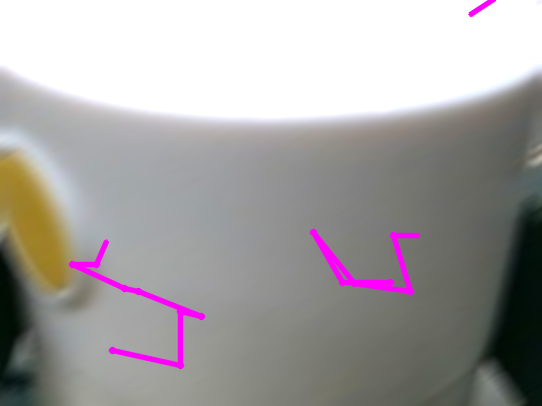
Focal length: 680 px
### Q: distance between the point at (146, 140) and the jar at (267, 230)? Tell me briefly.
Best guess: 1.2 cm.

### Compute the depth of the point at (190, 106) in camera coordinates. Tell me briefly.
That's 5.1 cm.

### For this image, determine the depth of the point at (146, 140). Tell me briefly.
Maybe 5.2 cm.

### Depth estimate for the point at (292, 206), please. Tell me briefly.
I'd say 5.5 cm.

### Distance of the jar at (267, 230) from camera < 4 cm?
no

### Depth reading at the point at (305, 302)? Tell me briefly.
The camera is 6.0 cm from the point at (305, 302).

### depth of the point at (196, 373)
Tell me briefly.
Roughly 6.3 cm.

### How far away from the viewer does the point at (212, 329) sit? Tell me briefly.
Estimated at 6.1 cm.

